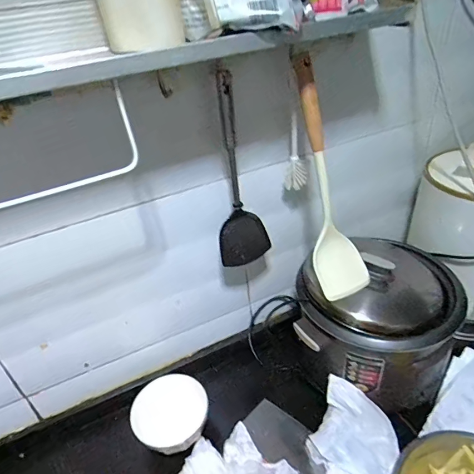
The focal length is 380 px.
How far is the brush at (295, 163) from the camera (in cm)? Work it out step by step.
Opposite edges: (295, 109), (286, 190)
True size across the view ≈ 13.7 cm
Apparent size = √((295 - 286)² + (190 - 109)²) = 81 px
Distance = focal length × true size / apparent size = 380 × 13.7 / 81 = 64.3 cm
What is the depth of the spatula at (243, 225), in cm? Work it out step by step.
Opposite edges: (225, 68), (247, 265)
True size across the view ≈ 31.1 cm
Apparent size = √((247 - 225)² + (265 - 68)²) = 198 px
Distance = focal length × true size / apparent size = 380 × 31.1 / 198 = 59.7 cm
